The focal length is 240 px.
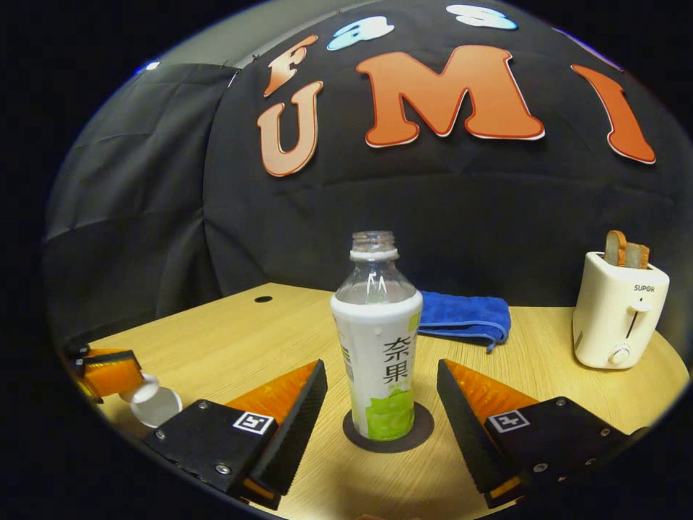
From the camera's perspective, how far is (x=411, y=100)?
33.7 cm

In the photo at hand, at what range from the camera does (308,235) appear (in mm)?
586

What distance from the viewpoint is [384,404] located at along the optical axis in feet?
0.422

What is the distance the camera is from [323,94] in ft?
1.451

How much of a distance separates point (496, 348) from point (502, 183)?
1.008ft

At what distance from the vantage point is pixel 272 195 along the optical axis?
625mm

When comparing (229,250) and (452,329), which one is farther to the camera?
(229,250)

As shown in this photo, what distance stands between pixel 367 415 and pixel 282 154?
664 millimetres

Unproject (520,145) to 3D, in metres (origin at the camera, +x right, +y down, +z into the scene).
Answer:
(0.281, -0.226, 0.261)

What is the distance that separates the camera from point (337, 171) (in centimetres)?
48.7

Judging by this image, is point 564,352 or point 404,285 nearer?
point 404,285

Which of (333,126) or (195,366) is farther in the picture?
(333,126)

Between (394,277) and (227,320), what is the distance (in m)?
0.484

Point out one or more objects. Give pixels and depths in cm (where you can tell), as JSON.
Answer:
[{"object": "toaster", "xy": [619, 311]}, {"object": "blue towel", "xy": [467, 316], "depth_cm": 31.5}, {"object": "bottle", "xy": [377, 339], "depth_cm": 11.5}, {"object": "teacup", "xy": [142, 389]}]

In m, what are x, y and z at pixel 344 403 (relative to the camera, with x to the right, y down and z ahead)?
(-0.008, 0.177, 0.209)

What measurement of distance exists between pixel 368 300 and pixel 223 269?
3.116 feet

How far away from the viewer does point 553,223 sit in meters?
0.273

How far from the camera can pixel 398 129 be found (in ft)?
1.233
